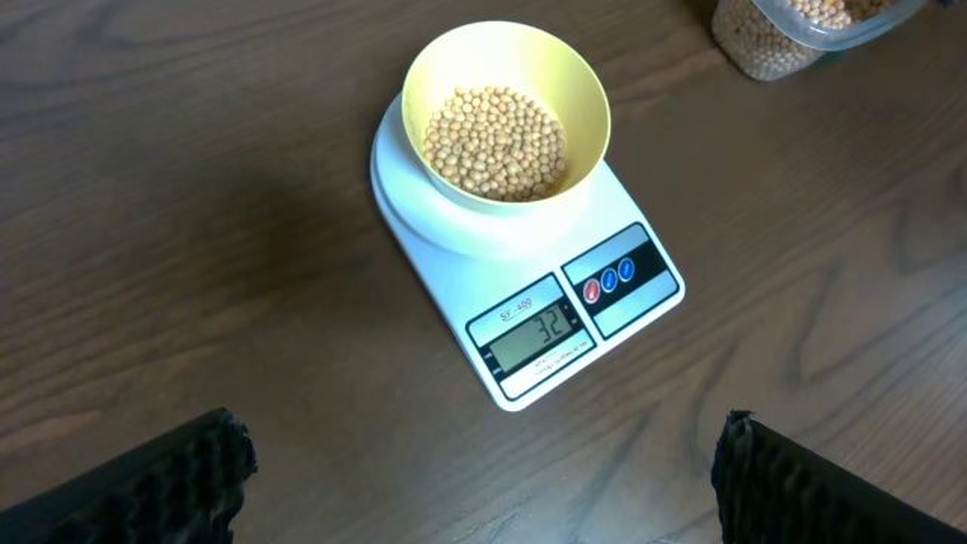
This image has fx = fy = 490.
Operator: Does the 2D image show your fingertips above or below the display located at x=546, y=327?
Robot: Below
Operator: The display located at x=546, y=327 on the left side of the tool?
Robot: No
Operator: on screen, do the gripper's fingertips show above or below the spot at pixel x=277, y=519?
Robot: Above
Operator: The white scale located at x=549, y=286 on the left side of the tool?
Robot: No
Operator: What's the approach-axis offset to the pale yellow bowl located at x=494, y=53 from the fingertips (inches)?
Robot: Roughly 10.3 inches
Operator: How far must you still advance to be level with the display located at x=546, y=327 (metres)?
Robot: Roughly 0.191 metres
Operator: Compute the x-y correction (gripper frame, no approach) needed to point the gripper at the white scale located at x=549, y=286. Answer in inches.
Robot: 1.5 inches right, 2.9 inches down
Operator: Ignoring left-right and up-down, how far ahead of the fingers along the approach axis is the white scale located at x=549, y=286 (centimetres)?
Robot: Roughly 20.6 centimetres
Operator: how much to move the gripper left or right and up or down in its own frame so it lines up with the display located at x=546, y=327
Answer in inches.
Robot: 1.4 inches right, 3.7 inches down
